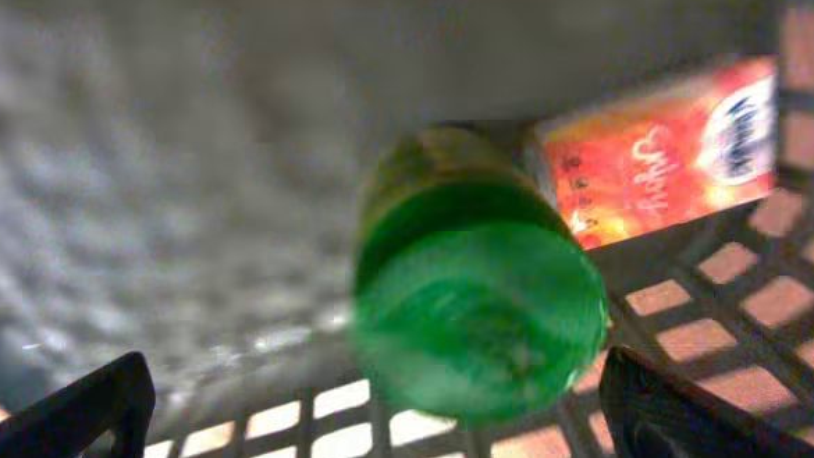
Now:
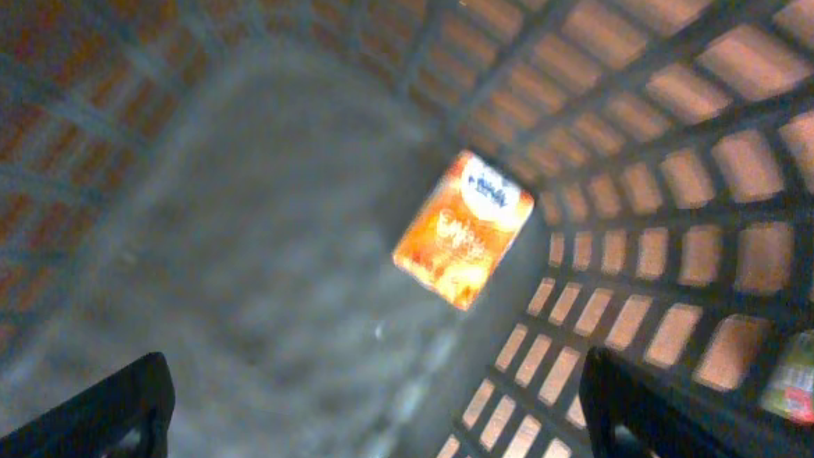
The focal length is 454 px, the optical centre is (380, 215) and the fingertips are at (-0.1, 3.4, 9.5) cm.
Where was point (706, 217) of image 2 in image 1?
out of view
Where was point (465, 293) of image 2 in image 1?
[587, 237]
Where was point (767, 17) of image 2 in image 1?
out of view
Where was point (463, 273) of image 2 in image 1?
[612, 215]
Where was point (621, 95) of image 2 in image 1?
out of view
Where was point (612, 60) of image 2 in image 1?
out of view
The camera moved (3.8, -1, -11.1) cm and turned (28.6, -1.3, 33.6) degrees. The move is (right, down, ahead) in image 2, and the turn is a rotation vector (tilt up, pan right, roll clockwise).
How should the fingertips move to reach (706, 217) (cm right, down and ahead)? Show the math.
Same point in image 1: out of view, so can't triangulate
Depth by eye: about 16.9 cm
Right of the camera: about 12.3 cm
Down from the camera: about 0.1 cm
Offset = (right, down, depth) - fingertips = (12.3, 0.1, 16.9) - (-0.1, 3.4, 9.5) = (12.4, -3.3, 7.4) cm
Would closing now pinch that exact spot? no
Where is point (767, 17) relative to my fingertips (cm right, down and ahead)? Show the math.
Same point in image 1: out of view, so can't triangulate
Depth by eye: about 11.8 cm
Right of the camera: about 10.2 cm
Down from the camera: about -5.2 cm
Offset = (right, down, depth) - fingertips = (10.2, -5.2, 11.8) - (-0.1, 3.4, 9.5) = (10.3, -8.6, 2.3) cm
Would closing now pinch that exact spot? no
